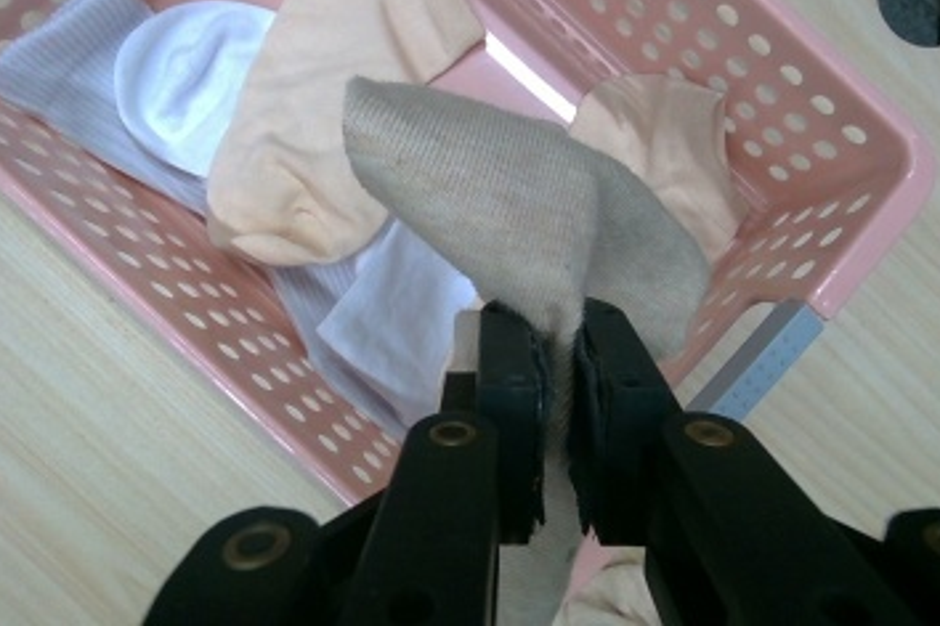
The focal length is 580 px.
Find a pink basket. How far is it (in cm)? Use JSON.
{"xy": [827, 152], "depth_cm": 21.3}
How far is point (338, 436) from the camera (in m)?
0.201
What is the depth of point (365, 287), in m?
0.225
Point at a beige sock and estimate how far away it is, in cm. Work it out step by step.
Location: (646, 115)
Edge pixels: (608, 81), (748, 207)
Span in pixels = sqrt((748 - 608)^2 + (207 - 81)^2) = 188 px
Actual span: about 8.4 cm
Depth = focal length * actual span / span in pixels = 580 * 8.4 / 188 = 25.9 cm
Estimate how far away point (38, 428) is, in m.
0.257
